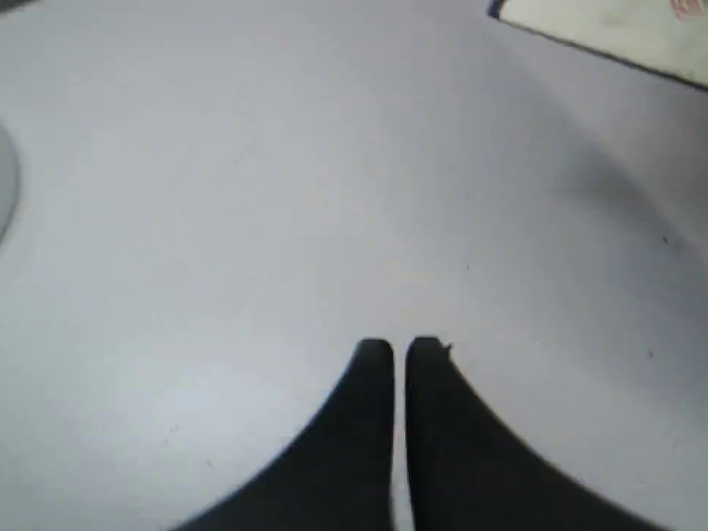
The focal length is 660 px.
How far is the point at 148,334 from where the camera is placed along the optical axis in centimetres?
28.2

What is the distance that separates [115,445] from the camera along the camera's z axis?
26.3 centimetres

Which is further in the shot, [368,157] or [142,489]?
[368,157]

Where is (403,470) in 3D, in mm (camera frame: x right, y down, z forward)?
(8, 32, 106)

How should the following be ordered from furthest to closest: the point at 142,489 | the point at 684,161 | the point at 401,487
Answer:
the point at 684,161 → the point at 142,489 → the point at 401,487

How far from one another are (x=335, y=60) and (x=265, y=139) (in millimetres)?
60

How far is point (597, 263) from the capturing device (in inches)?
11.21

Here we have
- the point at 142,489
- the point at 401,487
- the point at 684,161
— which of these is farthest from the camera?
the point at 684,161

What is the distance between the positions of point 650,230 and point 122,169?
24.5cm

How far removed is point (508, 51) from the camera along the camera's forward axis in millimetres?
341

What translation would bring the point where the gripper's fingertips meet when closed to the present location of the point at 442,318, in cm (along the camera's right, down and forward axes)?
(2.8, 0.0, 15.5)

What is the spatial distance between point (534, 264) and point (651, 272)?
5.0 centimetres

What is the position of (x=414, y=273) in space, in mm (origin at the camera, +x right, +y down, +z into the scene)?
(26, 4, 287)

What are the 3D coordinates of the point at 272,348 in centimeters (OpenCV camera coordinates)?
(-3.3, 3.4, 27.6)

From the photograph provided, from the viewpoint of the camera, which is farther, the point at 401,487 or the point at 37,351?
the point at 37,351

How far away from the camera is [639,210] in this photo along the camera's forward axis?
29.5 centimetres

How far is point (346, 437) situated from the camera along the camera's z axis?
83 mm

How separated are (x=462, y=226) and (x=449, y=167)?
0.105 ft

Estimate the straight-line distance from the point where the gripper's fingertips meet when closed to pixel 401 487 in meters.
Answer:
0.02

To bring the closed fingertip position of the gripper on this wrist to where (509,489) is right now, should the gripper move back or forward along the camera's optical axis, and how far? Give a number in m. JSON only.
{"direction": "back", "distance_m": 0.054}

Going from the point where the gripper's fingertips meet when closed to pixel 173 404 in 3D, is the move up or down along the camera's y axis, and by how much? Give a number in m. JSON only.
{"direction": "down", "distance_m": 0.031}

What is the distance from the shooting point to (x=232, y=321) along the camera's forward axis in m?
0.28

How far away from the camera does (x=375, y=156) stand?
31.5cm

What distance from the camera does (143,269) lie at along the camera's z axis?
0.30 m

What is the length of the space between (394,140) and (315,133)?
0.04 m

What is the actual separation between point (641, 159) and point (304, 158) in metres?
0.16
